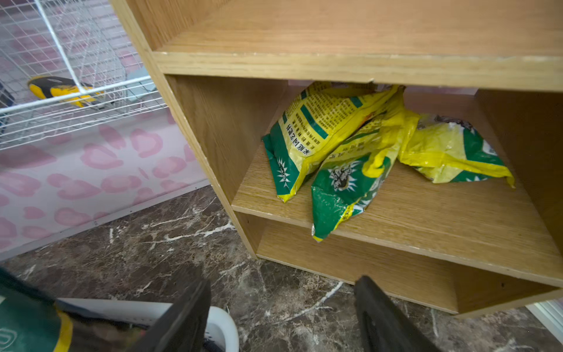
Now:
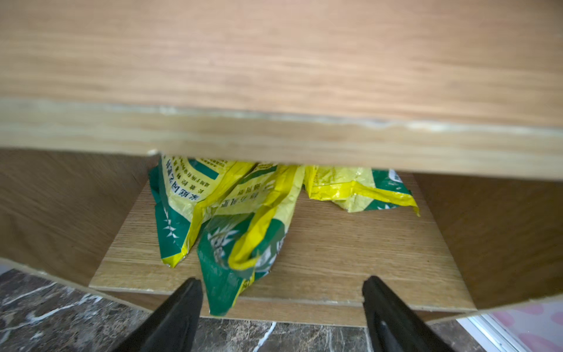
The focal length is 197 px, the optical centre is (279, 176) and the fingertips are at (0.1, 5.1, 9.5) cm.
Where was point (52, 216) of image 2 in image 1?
[225, 151]
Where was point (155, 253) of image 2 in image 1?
[270, 192]
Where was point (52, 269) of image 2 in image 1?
[221, 184]
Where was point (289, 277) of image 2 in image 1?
[375, 224]
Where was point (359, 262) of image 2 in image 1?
[441, 223]
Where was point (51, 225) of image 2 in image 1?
[224, 156]
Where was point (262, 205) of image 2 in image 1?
[375, 149]
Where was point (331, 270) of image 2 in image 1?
[414, 225]
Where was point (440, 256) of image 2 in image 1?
[535, 233]
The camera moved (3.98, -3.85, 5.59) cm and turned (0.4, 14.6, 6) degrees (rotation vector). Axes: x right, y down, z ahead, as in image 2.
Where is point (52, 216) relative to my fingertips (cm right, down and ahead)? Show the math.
Match in image 1: (225, 151)
Lens distortion: small
With the camera's turn undone = (225, 151) rotated by (-0.4, -14.6, -6) degrees = (163, 159)
Shift in x = 163 - 52 = 111 px
Pixels from centre = 163 - 279 = -116 px
Depth = (focal length * move right - pixels from centre * move ahead) / shift = (197 * 3.98 - (-116) * 5.59) / 111 = (784.06 - (-648.44)) / 111 = 1432.5 / 111 = 12.9 cm
Right of the camera ~ -14.9 cm
Down from the camera ~ 2.4 cm
From the fingertips = (right, down, depth) - fingertips = (-14.9, 2.4, 12.9) - (0.1, 5.1, 9.5) = (-15.0, -2.7, 3.4) cm
Would closing now pinch that exact spot? no
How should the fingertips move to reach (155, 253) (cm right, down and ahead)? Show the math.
Match in image 1: (270, 192)
Lens distortion: small
With the camera's turn undone = (270, 192) rotated by (-0.4, -14.6, -6) degrees = (220, 198)
Shift in x = 220 - 155 = 65 px
Pixels from centre = 220 - 279 = -59 px
Depth = (focal length * move right - pixels from centre * move ahead) / shift = (197 * 3.98 - (-59) * 5.59) / 65 = (784.06 - (-329.81)) / 65 = 1113.87 / 65 = 17.1 cm
Right of the camera ~ -10.8 cm
Down from the camera ~ 6.2 cm
From the fingertips = (right, down, depth) - fingertips = (-10.8, 6.2, 17.1) - (0.1, 5.1, 9.5) = (-10.9, 1.1, 7.6) cm
Would closing now pinch that exact spot? no
